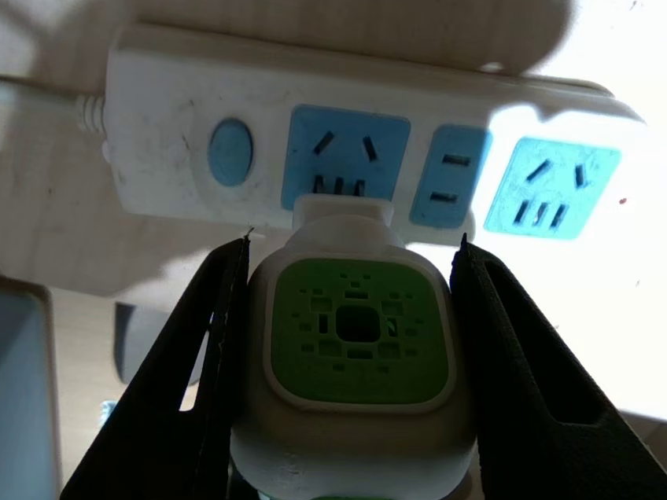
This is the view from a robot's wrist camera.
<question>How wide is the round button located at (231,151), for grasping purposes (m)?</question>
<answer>Approx. 0.013 metres.</answer>
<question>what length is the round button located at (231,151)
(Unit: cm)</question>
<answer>Approx. 2.0 centimetres.</answer>
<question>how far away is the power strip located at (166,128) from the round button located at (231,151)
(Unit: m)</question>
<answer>Approx. 0.020 metres.</answer>
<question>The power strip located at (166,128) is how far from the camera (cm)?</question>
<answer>Approx. 14.4 centimetres.</answer>
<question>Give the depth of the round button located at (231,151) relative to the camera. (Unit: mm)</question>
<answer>Approx. 144 millimetres.</answer>
